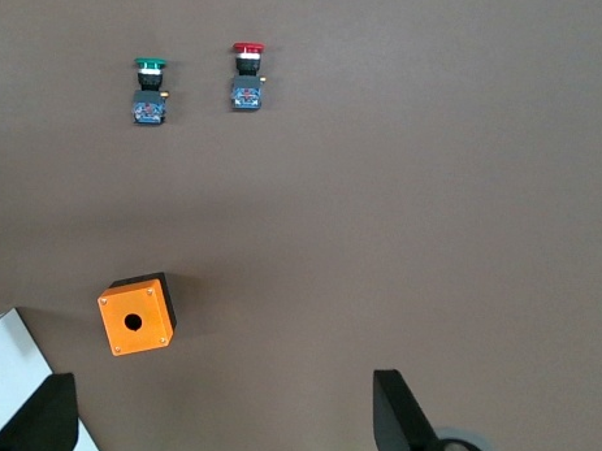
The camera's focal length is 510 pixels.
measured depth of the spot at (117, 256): 65.5 centimetres
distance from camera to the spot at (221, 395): 70.8 centimetres
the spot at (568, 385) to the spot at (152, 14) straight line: 74.1 centimetres
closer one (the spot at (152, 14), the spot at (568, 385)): the spot at (152, 14)
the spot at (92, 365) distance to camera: 68.7 centimetres
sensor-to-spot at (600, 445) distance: 75.6 centimetres
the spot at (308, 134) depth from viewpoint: 63.6 centimetres
